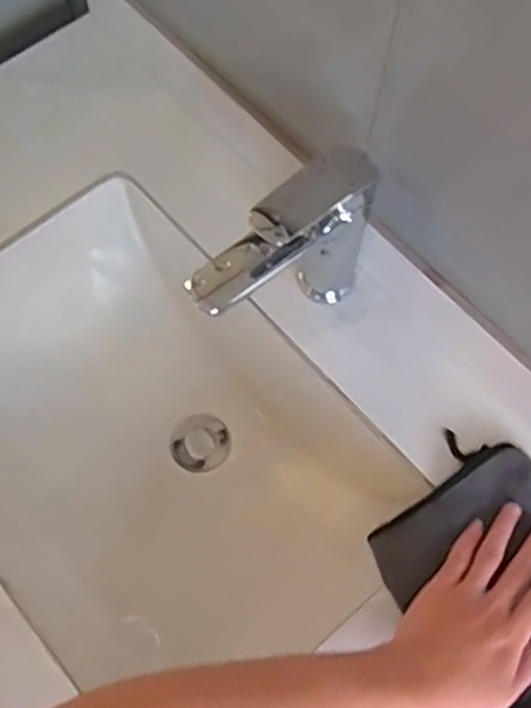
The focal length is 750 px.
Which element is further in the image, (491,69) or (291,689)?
(491,69)

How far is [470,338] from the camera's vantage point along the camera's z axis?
614mm

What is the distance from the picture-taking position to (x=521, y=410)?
0.612 meters

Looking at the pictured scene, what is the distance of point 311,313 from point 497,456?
0.189m

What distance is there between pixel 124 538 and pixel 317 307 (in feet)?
0.904

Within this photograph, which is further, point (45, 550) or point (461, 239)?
point (461, 239)

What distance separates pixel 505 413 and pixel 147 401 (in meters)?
0.320

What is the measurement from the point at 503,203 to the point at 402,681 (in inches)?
17.34

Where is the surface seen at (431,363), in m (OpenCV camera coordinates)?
(0.137, 0.009, 0.615)

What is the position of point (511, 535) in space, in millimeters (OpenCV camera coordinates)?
(178, 132, 540)

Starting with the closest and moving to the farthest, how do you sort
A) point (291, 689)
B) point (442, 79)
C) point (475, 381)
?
1. point (291, 689)
2. point (475, 381)
3. point (442, 79)

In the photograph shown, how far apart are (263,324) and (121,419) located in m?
0.161

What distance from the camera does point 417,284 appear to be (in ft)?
2.035

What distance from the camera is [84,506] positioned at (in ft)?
2.193

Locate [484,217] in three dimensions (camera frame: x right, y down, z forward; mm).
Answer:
(204, -127, 703)

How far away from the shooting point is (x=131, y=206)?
2.201 feet

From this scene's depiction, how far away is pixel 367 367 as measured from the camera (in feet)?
2.029

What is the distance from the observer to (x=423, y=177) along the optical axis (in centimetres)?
70.5

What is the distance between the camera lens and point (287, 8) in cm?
86.7

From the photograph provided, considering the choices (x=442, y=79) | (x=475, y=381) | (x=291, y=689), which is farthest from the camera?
(x=442, y=79)

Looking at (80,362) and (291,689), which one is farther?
(80,362)

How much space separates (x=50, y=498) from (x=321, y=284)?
301 mm

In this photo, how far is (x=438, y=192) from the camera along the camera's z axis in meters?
0.706
